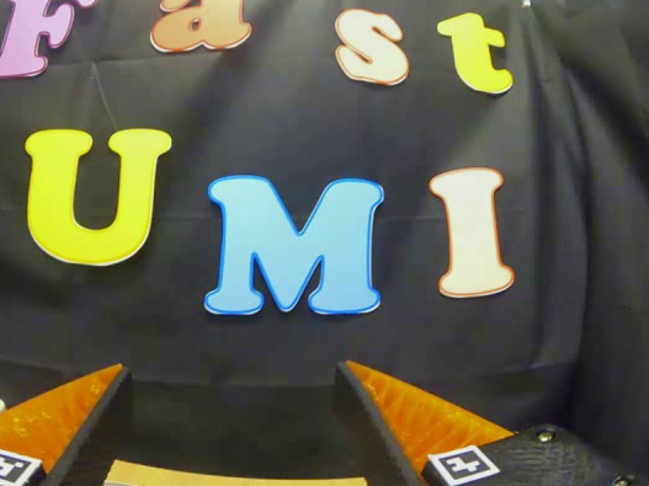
**Question:** Camera distance of pixel (53, 131)?
**Answer:** 67.4 centimetres

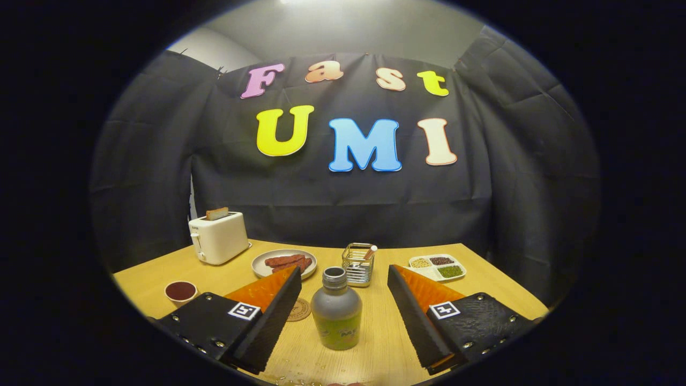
**Question:** Camera distance of pixel (402, 208)?
**Answer:** 74.3 centimetres

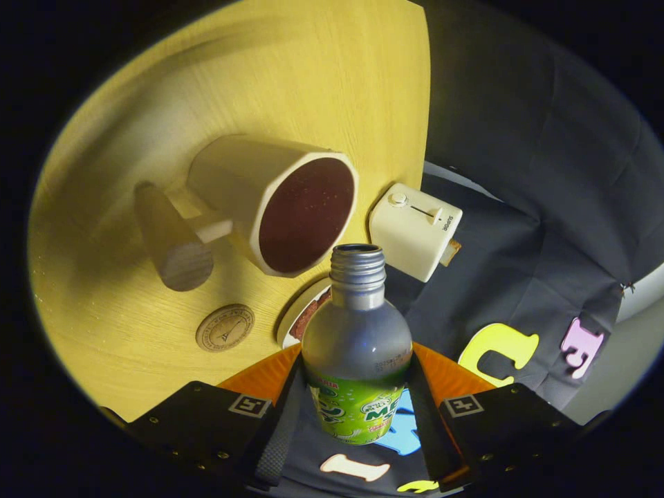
**Question:** Camera distance of pixel (249, 346)?
**Answer:** 33.4 centimetres

